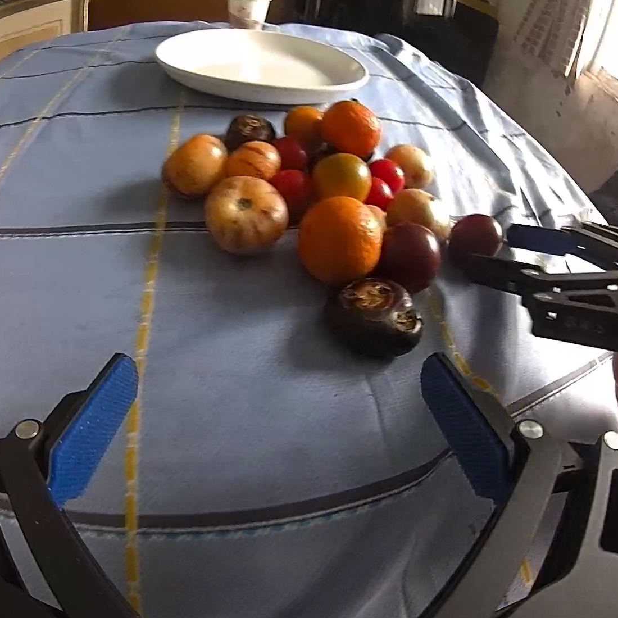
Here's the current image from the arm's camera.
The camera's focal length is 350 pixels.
Input: Grasp planning: width of the orange fruit at [341, 236], in cm?
Output: The orange fruit at [341, 236]: about 4.3 centimeters.
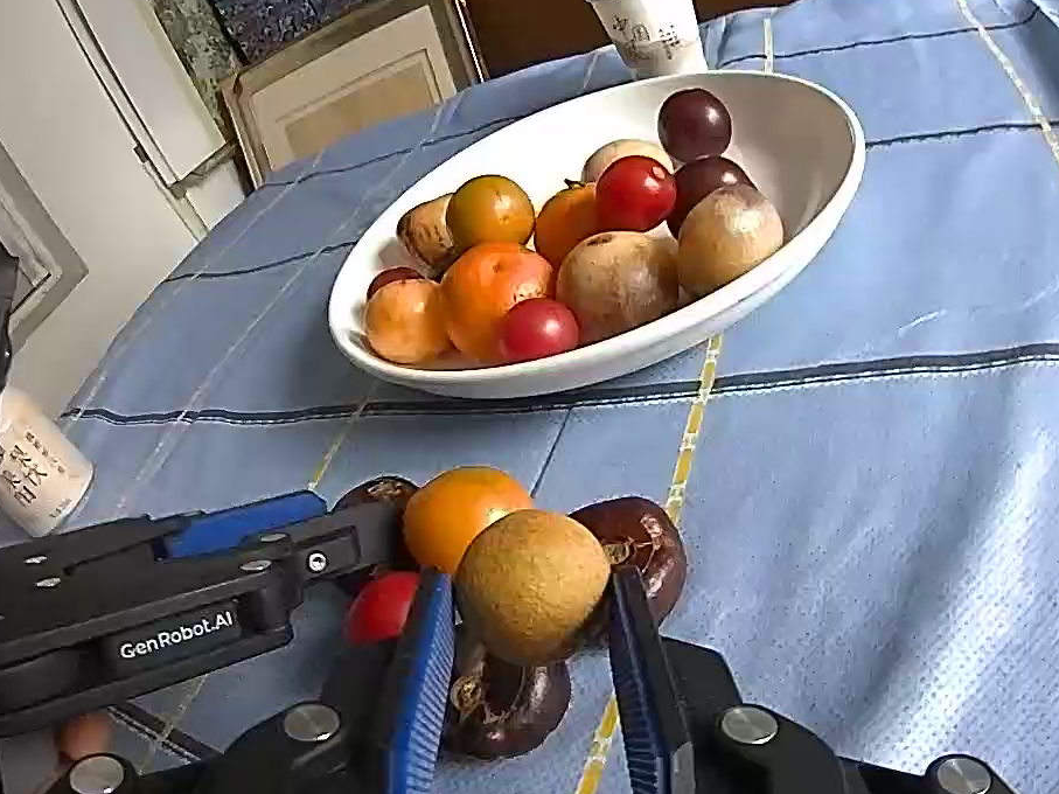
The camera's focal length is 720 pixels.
Input: Grasp planning: width of the red fruit at [634, 193], in cm?
Output: The red fruit at [634, 193]: about 3.0 centimeters.
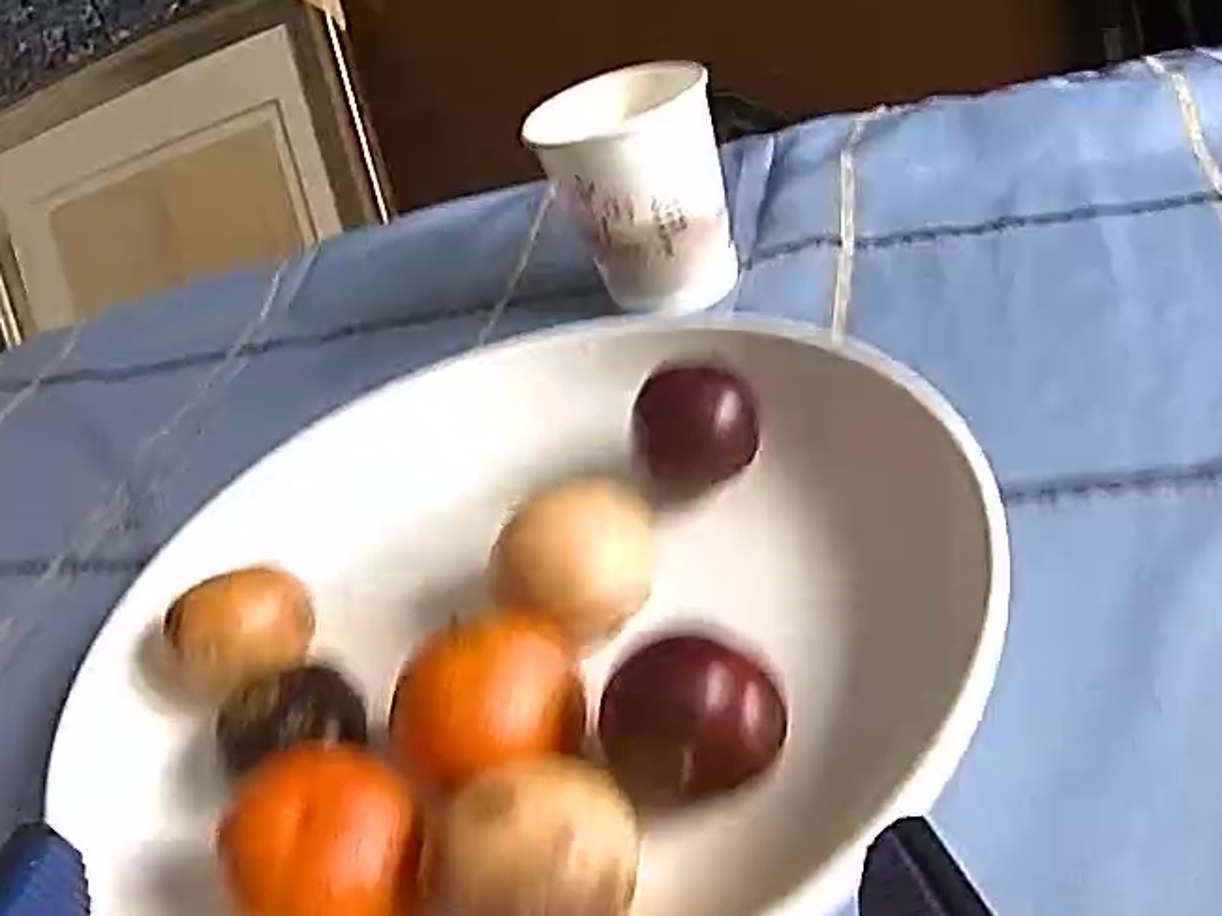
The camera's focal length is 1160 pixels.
Input: Grasp planning: width of the dark purple round fruit at [695, 710], in cm?
Output: The dark purple round fruit at [695, 710]: about 3.9 centimeters.
